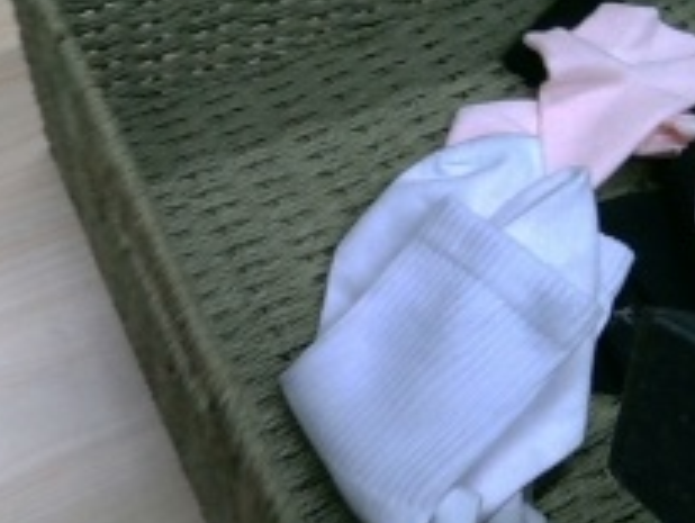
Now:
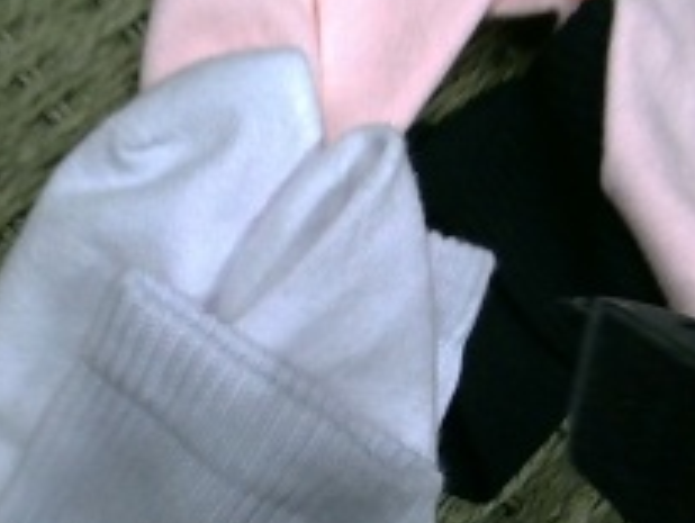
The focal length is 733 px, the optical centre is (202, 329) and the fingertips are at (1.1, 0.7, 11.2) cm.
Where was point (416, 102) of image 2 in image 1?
[596, 176]
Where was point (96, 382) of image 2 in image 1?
[422, 248]
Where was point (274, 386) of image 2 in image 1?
[523, 248]
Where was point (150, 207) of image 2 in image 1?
[456, 185]
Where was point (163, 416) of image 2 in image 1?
[459, 261]
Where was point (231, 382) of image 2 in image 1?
[501, 245]
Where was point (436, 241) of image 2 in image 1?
[603, 235]
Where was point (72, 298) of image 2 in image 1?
[406, 223]
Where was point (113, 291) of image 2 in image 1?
[439, 205]
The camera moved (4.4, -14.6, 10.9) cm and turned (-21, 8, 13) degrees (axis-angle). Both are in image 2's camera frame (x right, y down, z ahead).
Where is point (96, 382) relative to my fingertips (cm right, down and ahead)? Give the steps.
In image 1: (422, 248)
Lens distortion: small
Without the rotation = (422, 248) rotated by (21, -8, -13) degrees = (276, -83)
Parallax in y = -83 - 382 = -465 px
Pixels from centre = -83 - 329 = -412 px
Depth = (focal length × move down - pixels from centre × move ahead) / parallax = (733 × (-14.6) - (-412) × 10.9) / (-465) = (-10701.8 - (-4490.8)) / (-465) = -6211 / (-465) = 13.4 cm
Right of the camera = (x - centre x) × depth / focal length = (96 - 202) × 13.4 / 733 = -1.9 cm
Down from the camera = (y - centre y) × depth / focal length = (382 - 329) × 13.4 / 733 = 1.0 cm
From the fingertips = (right, down, depth) - fingertips = (-1.9, 1.0, 13.4) - (1.1, 0.7, 11.2) = (-3.0, 0.3, 2.2) cm
Is that point where the fingertips would close? no
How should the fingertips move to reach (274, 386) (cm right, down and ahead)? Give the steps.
In image 1: (523, 248)
Lens distortion: small
Without the rotation = (523, 248) rotated by (21, -8, -13) degrees = (381, -104)
Parallax in y = -104 - 386 = -490 px
Pixels from centre = -104 - 329 = -433 px
Depth = (focal length × move down - pixels from centre × move ahead) / parallax = (733 × (-14.6) - (-433) × 10.9) / (-490) = (-10701.8 - (-4719.7)) / (-490) = -5982.1 / (-490) = 12.2 cm
Right of the camera = (x - centre x) × depth / focal length = (274 - 202) × 12.2 / 733 = 1.2 cm
Down from the camera = (y - centre y) × depth / focal length = (386 - 329) × 12.2 / 733 = 0.9 cm
From the fingertips = (right, down, depth) - fingertips = (1.2, 0.9, 12.2) - (1.1, 0.7, 11.2) = (0.1, 0.2, 1.0) cm
Is that point where the fingertips would close? maybe
